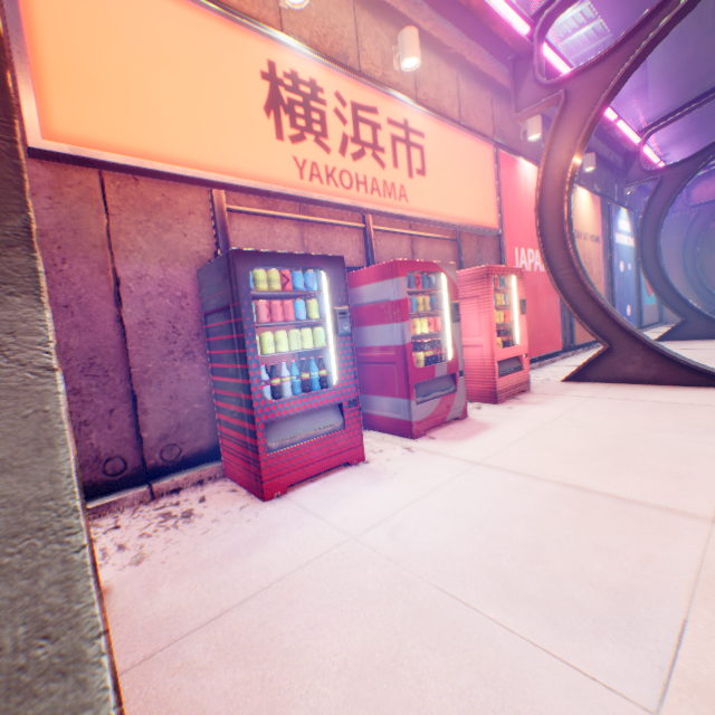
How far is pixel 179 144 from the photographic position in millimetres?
3225

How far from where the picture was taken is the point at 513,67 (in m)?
6.43

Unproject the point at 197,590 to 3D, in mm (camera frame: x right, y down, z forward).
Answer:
(-875, 1272, 1952)

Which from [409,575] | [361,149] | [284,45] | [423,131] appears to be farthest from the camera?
[423,131]

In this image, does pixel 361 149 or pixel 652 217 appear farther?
pixel 652 217

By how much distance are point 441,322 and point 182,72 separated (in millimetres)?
3715

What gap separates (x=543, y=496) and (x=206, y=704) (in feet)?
7.47

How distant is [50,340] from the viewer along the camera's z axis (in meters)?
1.46

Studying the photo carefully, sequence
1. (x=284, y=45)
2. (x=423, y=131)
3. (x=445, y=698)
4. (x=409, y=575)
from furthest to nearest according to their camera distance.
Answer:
(x=423, y=131)
(x=284, y=45)
(x=409, y=575)
(x=445, y=698)

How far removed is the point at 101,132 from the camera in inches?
112

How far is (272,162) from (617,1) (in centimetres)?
2083

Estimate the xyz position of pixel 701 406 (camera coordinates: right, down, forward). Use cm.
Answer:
(408, 58, 424)

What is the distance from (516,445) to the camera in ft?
11.8

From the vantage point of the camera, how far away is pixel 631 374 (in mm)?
5691

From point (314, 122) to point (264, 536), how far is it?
14.2ft

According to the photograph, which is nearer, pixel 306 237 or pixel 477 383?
pixel 306 237

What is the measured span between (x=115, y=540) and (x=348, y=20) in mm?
6465

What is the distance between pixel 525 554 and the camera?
1968 millimetres

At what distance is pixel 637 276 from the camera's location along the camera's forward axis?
14492 millimetres

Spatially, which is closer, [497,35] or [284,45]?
[284,45]

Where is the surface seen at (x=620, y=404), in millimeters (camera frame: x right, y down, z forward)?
(3407, 615, 4629)

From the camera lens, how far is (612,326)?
5797 millimetres

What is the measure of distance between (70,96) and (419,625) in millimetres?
4182
